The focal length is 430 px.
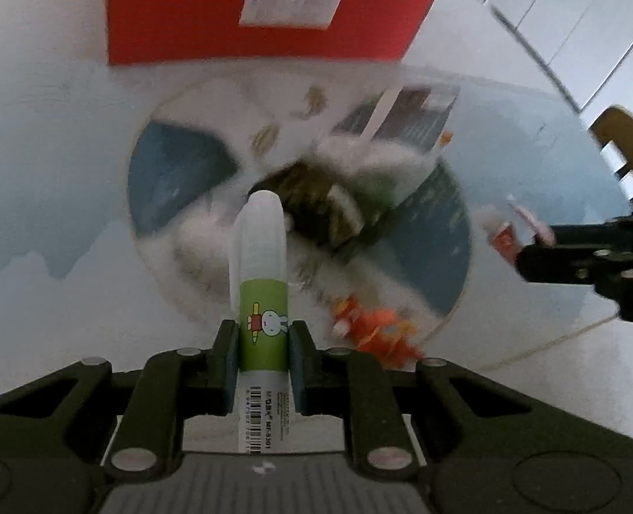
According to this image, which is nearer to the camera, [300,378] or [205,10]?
[300,378]

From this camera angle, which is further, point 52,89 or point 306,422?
point 52,89

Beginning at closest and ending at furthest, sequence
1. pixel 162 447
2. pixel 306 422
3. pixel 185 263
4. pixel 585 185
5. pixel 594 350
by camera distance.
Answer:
pixel 162 447 < pixel 306 422 < pixel 185 263 < pixel 594 350 < pixel 585 185

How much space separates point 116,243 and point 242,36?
19.9cm

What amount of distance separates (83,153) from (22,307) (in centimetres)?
11.1

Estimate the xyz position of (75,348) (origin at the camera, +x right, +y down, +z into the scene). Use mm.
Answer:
(-120, 49, 193)

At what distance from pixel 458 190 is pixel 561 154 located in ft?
0.667

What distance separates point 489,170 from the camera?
1.206ft

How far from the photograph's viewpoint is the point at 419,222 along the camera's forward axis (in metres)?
0.307

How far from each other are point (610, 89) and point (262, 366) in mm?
2291

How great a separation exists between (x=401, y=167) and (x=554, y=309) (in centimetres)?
18.3

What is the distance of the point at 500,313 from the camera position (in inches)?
11.50

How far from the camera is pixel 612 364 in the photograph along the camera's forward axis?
1.013 feet

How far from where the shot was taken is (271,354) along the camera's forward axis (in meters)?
0.142

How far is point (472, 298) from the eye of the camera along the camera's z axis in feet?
0.953

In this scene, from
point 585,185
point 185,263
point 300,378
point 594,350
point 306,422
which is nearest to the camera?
point 300,378

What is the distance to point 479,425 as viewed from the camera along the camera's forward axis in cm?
7.1

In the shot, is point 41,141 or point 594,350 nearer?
point 41,141

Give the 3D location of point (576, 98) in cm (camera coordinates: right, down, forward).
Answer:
(139.9, -78.7, 188.5)

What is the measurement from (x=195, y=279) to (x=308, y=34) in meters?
0.234

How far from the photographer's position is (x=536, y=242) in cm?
20.6

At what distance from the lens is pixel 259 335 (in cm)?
14.4

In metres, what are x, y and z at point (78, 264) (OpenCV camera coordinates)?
(-0.130, 0.006, 0.213)
